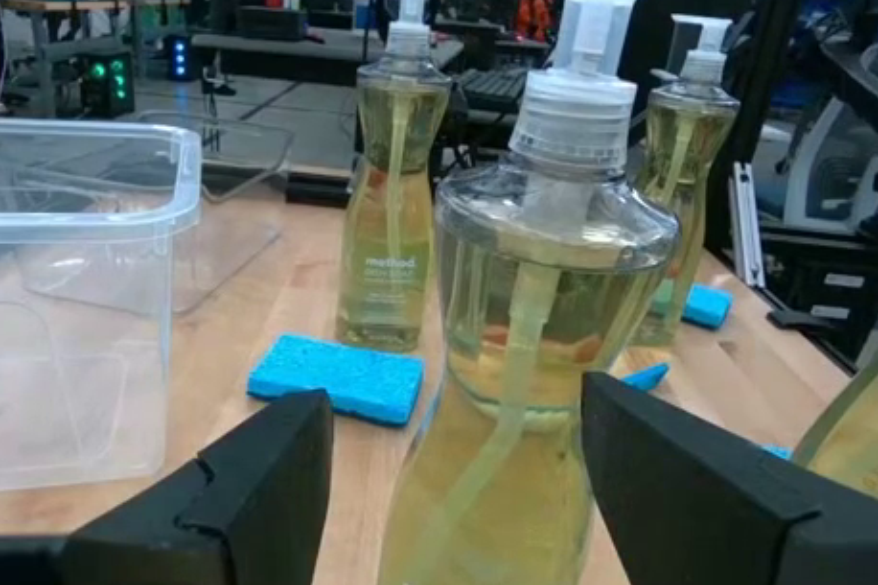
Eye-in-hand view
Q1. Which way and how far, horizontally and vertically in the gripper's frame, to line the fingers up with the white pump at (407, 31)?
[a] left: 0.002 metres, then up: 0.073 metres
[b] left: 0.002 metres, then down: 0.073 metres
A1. [a]

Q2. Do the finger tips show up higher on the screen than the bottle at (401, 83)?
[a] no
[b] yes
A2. [a]

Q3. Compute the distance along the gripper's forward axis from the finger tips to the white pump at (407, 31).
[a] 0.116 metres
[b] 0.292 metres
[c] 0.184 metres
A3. [b]

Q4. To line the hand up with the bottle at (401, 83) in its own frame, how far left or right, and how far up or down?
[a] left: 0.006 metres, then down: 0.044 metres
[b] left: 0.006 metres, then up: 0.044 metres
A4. [b]

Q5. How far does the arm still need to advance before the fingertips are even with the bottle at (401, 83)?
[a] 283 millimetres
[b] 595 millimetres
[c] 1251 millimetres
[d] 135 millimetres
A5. [a]

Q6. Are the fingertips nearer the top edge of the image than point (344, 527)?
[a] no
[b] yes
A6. [b]

